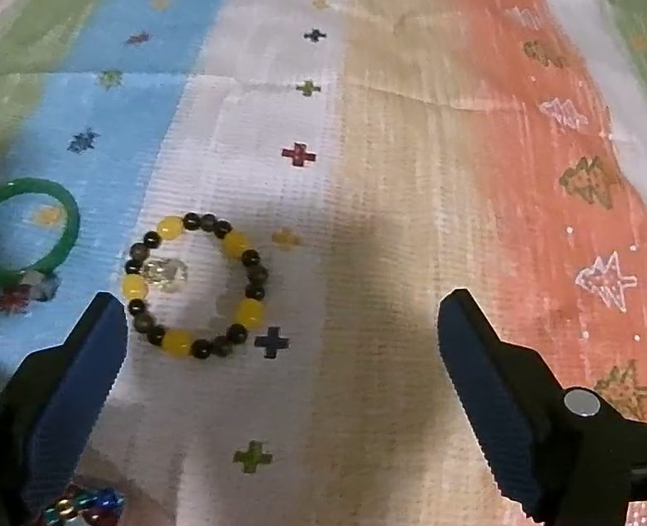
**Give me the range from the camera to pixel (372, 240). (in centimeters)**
27.3 centimeters

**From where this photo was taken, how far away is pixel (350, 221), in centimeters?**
27.8 centimeters

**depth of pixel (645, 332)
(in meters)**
0.253 meters

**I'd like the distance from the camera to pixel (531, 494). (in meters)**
0.072 meters

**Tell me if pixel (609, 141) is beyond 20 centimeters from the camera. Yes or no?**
yes

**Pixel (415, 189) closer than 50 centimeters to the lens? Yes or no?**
yes

